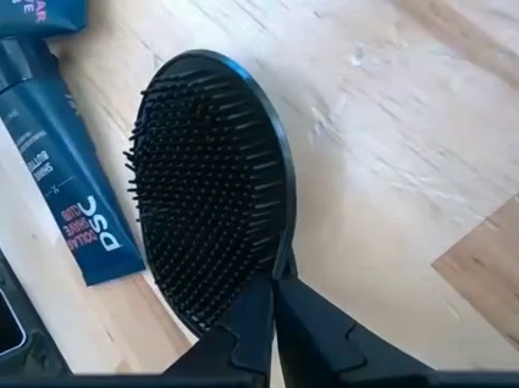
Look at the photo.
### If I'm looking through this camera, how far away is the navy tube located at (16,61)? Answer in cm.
16.1

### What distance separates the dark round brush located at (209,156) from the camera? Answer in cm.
11.7

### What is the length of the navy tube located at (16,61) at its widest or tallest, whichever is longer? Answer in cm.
10.8

